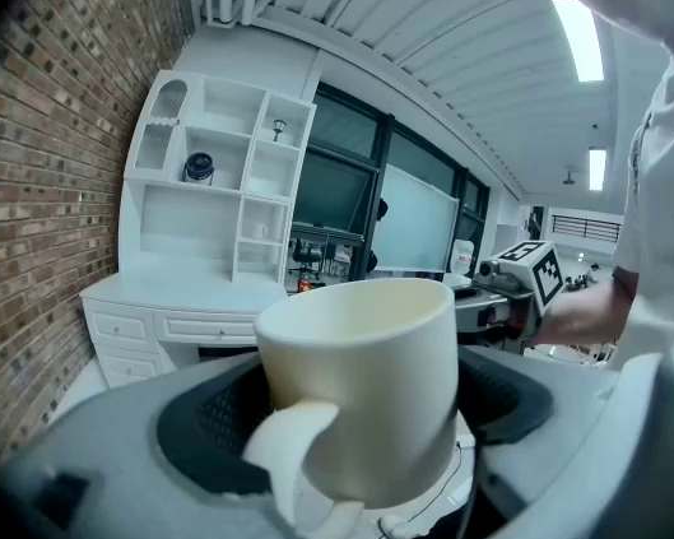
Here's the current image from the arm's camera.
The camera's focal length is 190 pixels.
For point (413,238) versus point (338,124), the deeper object is point (413,238).
The distance from the camera to point (456,231) is 8.9 ft.
Looking at point (426,201) and point (227,237), what sits nearer the lens is point (227,237).
The camera sees point (335,278) at a depth of 7.2 ft.
Point (344,180) is at a depth of 6.2 ft.
Straight-line distance, point (426,201) to point (344,180): 4.2 ft.
